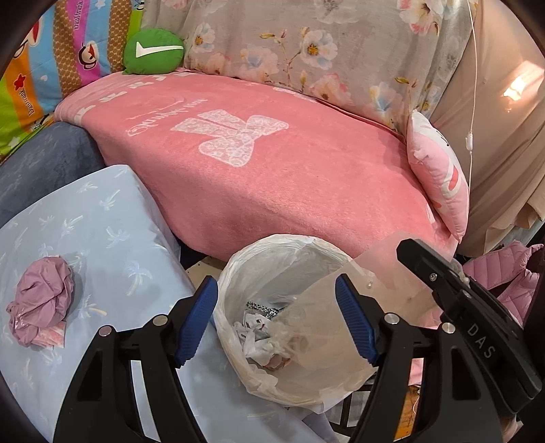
Q1. Where in the image can you see the lined bin?
A1. (238, 269)

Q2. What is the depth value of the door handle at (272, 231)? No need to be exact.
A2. not found

